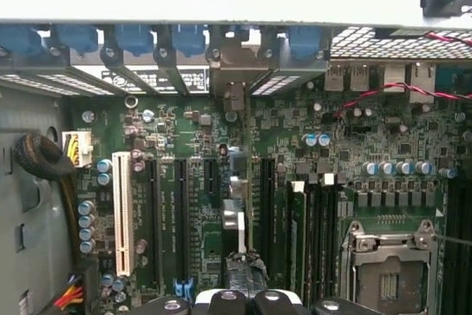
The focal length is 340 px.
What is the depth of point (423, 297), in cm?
26.3
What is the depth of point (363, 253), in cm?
25.3
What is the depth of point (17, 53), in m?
0.128
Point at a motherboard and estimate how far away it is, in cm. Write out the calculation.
Pixel: (338, 186)
Edges: (78, 186), (447, 204)
Apparent size = √((447 - 78)² + (204 - 186)²) = 369 px
Physical size ≈ 27.4 cm
Distance from the camera = focal length · physical size / apparent size = 340 · 27.4 / 369 = 25.2 cm
